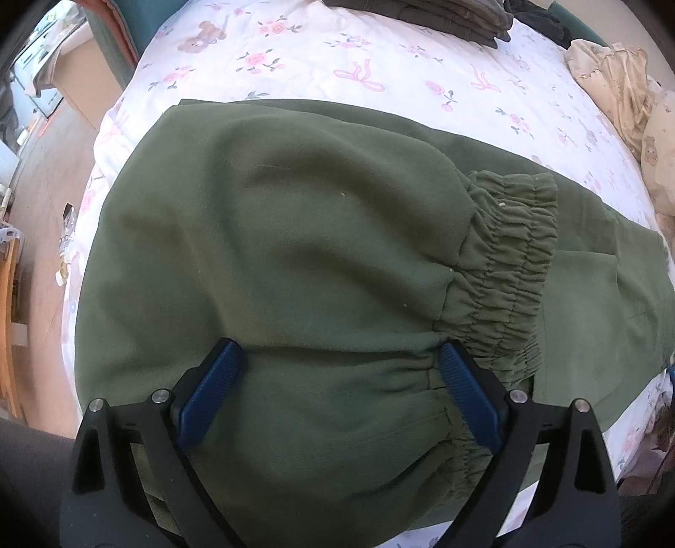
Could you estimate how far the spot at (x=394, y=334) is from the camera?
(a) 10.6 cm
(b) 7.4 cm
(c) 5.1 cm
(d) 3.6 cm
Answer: (a)
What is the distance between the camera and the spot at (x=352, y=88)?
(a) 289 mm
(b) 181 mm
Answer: (b)
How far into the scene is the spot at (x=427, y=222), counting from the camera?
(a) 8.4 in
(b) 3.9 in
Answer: (b)
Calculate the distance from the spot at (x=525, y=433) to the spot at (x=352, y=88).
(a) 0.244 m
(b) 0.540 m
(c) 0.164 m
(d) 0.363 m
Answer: (a)
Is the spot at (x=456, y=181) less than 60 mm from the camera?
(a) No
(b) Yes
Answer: (a)
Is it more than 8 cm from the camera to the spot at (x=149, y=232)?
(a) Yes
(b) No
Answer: (a)
